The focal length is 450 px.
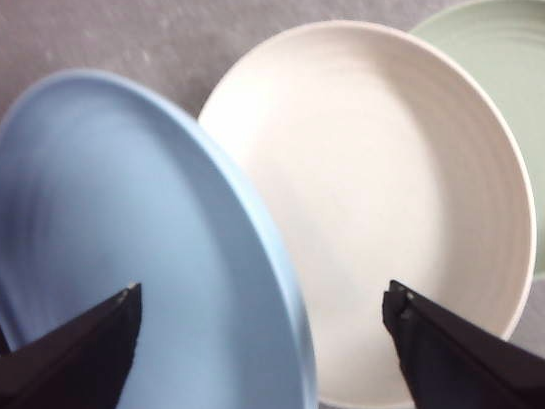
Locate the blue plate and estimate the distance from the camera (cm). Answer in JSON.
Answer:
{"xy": [137, 255], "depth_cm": 19.4}

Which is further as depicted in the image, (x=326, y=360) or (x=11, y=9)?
(x=11, y=9)

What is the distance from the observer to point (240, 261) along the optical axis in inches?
6.21

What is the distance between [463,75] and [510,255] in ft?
0.259

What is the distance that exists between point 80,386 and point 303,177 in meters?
0.186

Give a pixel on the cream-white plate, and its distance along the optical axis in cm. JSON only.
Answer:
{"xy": [377, 205], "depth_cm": 24.1}

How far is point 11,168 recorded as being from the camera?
217 mm

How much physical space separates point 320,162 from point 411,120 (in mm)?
55

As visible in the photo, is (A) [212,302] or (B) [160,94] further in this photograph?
(B) [160,94]

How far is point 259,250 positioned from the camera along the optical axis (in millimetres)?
145

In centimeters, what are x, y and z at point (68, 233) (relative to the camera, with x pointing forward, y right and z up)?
(21.5, -9.7, -1.4)

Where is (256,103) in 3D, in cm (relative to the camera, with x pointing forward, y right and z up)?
(26.5, -0.9, 5.9)

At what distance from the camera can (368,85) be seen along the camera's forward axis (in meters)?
0.234

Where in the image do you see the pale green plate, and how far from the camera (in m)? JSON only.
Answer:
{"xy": [527, 85], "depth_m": 0.332}

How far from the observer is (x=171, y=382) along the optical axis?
7.46 inches

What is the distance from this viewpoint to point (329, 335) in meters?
0.256

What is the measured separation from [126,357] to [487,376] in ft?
0.275

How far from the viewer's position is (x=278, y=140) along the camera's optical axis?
268 mm

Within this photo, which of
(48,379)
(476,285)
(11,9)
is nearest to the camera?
(48,379)

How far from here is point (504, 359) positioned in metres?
0.088
